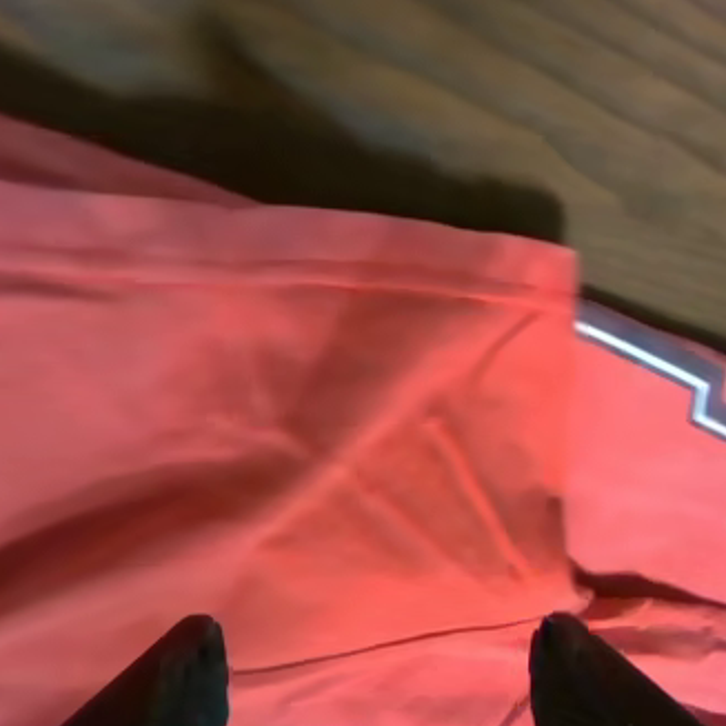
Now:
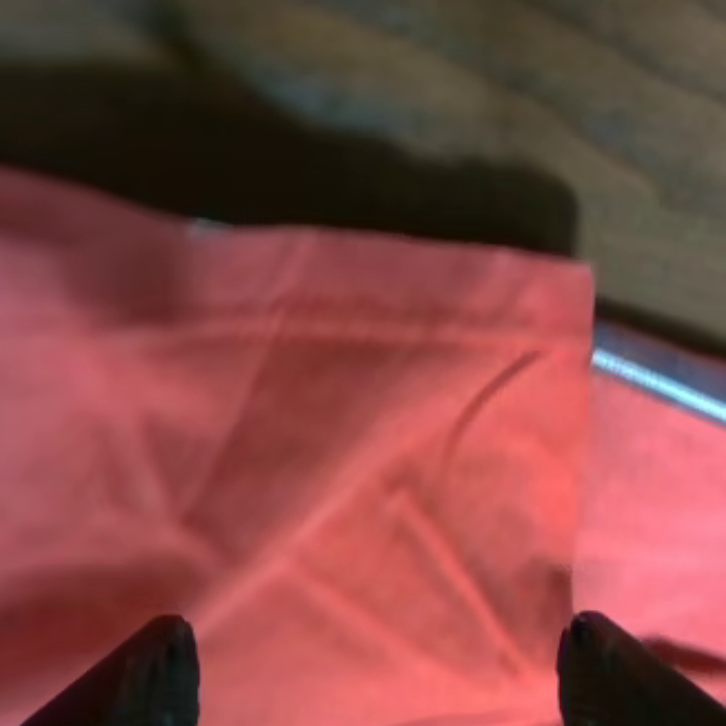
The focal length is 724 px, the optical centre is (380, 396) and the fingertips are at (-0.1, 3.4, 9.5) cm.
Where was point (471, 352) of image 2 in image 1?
[491, 308]
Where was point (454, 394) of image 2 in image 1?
[477, 340]
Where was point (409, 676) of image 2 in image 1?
[439, 578]
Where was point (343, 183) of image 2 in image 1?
[393, 191]
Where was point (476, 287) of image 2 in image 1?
[495, 260]
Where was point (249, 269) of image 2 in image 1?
[340, 238]
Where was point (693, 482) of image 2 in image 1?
[656, 429]
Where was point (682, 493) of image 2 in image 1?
[648, 439]
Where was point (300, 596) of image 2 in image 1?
[357, 500]
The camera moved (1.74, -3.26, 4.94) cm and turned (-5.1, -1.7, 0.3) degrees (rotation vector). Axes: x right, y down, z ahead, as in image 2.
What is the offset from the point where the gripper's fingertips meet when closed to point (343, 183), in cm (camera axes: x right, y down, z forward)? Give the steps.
Same point in image 1: (393, 191)
Lens distortion: small
With the camera's turn undone = (393, 191) rotated by (5.1, 1.7, -0.3) degrees = (414, 119)
Shift in x = 414 − 343 = 71 px
Pixels from centre = 414 − 380 = 34 px
Depth = (focal length × move right − pixels from centre × move ahead) / shift = (724 × 1.74 − 34 × 4.94) / 71 = (1259.76 − 167.96) / 71 = 1091.8 / 71 = 15.4 cm
Right of the camera = (x − centre x) × depth / focal length = (343 − 380) × 15.4 / 724 = -0.8 cm
Down from the camera = (y − centre y) × depth / focal length = (183 − 396) × 15.4 / 724 = -4.5 cm
Offset = (right, down, depth) − fingertips = (-0.8, -4.5, 15.4) − (-0.1, 3.4, 9.5) = (-0.7, -7.9, 5.9) cm
If I closed now, would that point be between the fingertips? no
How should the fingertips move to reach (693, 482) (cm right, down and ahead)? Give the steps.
Same point in image 1: (656, 429)
Lens distortion: small
With the camera's turn undone = (656, 429) rotated by (5.1, 1.7, -0.3) degrees = (681, 363)
Shift in y = 363 − 482 = -119 px
Pixels from centre = 363 − 396 = -33 px
Depth = (focal length × move down − pixels from centre × move ahead) / shift = (724 × (-3.26) − (-33) × 4.94) / (-119) = (-2360.24 − (-163.02)) / (-119) = -2197.22 / (-119) = 18.5 cm
Right of the camera = (x − centre x) × depth / focal length = (693 − 380) × 18.5 / 724 = 8.0 cm
Down from the camera = (y − centre y) × depth / focal length = (482 − 396) × 18.5 / 724 = 2.2 cm
Offset = (right, down, depth) − fingertips = (8.0, 2.2, 18.5) − (-0.1, 3.4, 9.5) = (8.1, -1.2, 9.0) cm
If I closed now, would that point be between the fingertips? no
